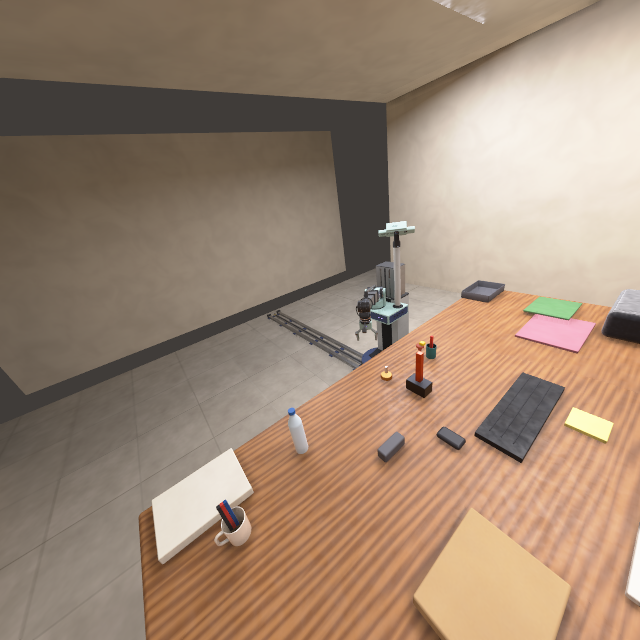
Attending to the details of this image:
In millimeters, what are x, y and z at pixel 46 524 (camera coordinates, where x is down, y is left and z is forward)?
(1525, 2040, 1860)

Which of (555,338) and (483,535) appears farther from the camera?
(555,338)

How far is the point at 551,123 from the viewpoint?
272.5 centimetres

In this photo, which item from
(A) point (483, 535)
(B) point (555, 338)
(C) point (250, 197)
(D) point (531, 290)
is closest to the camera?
(A) point (483, 535)

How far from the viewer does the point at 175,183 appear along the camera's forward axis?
12.743ft

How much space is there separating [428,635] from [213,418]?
2.35 m

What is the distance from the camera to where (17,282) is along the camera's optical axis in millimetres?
3188

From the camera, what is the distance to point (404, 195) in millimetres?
4377

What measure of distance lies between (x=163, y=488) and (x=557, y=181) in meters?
5.00

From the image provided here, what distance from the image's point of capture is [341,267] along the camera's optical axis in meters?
6.41

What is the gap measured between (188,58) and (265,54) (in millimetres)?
635

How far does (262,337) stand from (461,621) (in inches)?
140.95

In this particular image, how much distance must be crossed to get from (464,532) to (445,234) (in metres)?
4.19

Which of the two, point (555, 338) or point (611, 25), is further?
point (611, 25)

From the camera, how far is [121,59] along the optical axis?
6.231ft

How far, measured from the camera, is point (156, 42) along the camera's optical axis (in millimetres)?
1785

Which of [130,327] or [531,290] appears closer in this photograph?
[531,290]

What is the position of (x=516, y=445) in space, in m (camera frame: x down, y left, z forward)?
(0.527, -0.825, 1.046)

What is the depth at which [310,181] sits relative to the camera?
5240 mm

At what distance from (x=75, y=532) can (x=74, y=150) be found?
4.17m

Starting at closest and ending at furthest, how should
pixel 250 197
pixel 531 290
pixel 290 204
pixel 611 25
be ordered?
1. pixel 611 25
2. pixel 531 290
3. pixel 250 197
4. pixel 290 204

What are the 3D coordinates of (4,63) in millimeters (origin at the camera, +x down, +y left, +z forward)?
(-1781, 2191, 1731)

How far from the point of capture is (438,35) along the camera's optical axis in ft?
7.65
